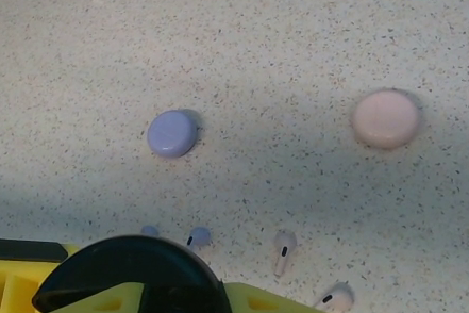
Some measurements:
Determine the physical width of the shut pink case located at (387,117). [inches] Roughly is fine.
Looks like 2 in.
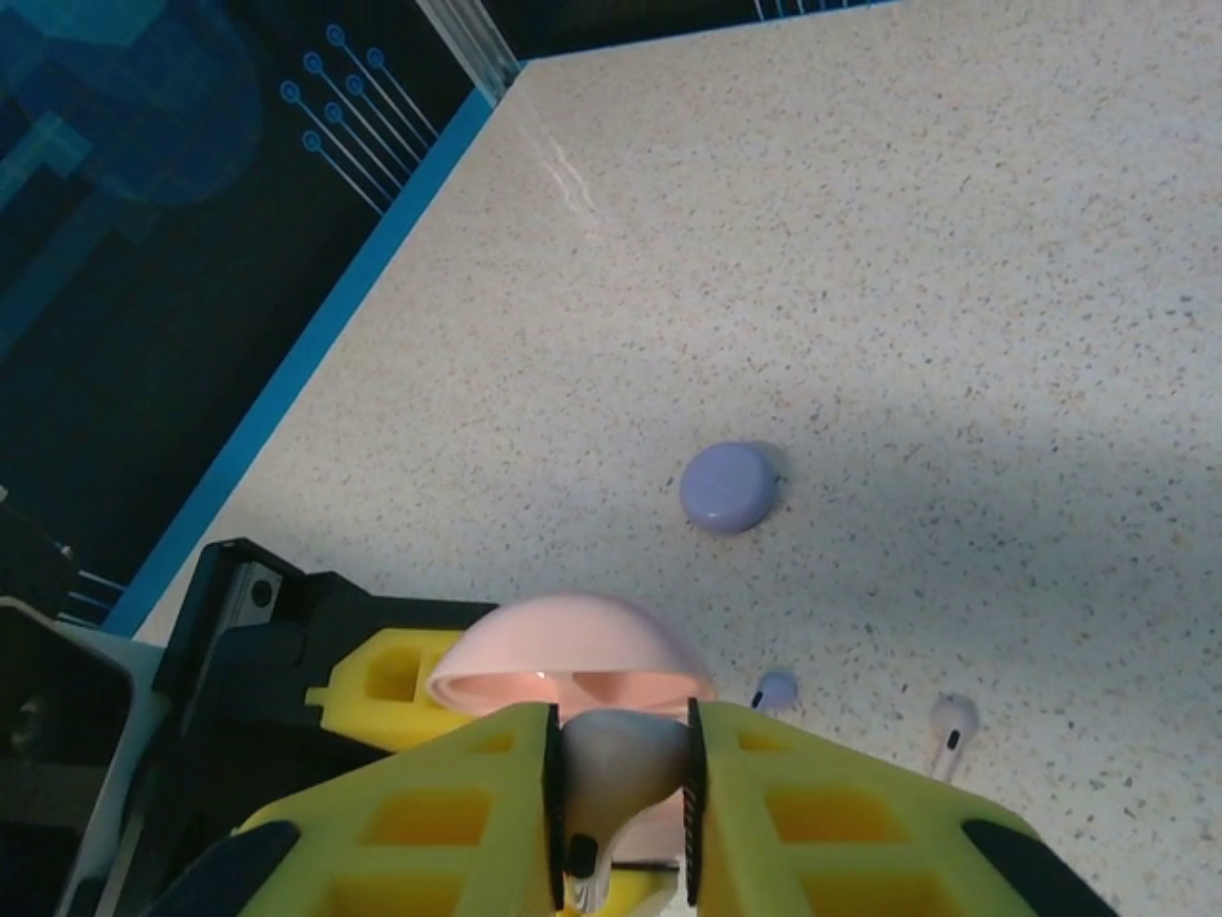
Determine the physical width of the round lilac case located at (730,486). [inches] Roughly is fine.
Looks like 2 in.
